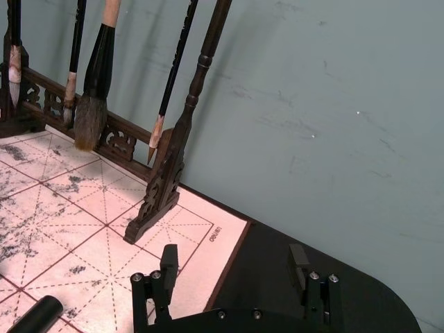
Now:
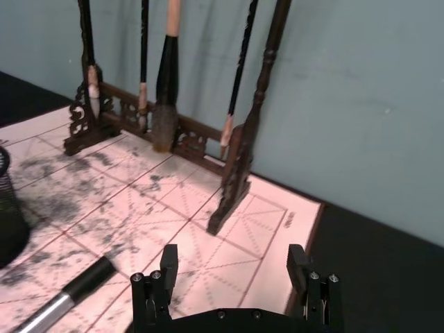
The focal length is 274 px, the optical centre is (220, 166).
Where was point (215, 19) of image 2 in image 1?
[160, 28]
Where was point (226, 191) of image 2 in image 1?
[149, 196]
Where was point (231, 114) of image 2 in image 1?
[161, 115]
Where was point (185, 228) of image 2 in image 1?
[99, 234]
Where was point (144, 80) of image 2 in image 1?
[74, 70]
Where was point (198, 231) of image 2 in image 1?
[114, 238]
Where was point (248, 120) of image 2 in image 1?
[179, 123]
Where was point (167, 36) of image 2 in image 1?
[103, 25]
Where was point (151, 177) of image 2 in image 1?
[70, 177]
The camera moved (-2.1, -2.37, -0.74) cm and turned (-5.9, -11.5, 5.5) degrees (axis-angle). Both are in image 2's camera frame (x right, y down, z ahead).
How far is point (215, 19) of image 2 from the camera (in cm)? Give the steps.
Match in image 1: (160, 28)
Lens distortion: small
With the camera's turn undone = (160, 28) rotated by (5.9, 11.5, -5.5) degrees = (199, -1)
Parallax in y = -1 − 19 = -20 px
Pixels from centre = -1 − 166 = -167 px
Depth = (focal length × move down − pixels from centre × move ahead) / parallax = (274 × (-2.37) − (-167) × (-0.74)) / (-20) = (-649.38 − 123.58) / (-20) = -772.96 / (-20) = 38.6 cm
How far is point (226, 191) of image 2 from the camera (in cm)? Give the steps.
Match in image 1: (149, 196)
Lens distortion: small
With the camera's turn undone = (149, 196) rotated by (5.9, 11.5, -5.5) degrees = (207, 171)
Parallax in y = 171 − 191 = -20 px
Pixels from centre = 171 − 166 = 5 px
Depth = (focal length × move down − pixels from centre × move ahead) / parallax = (274 × (-2.37) − 5 × (-0.74)) / (-20) = (-649.38 − (-3.7)) / (-20) = -645.68 / (-20) = 32.3 cm
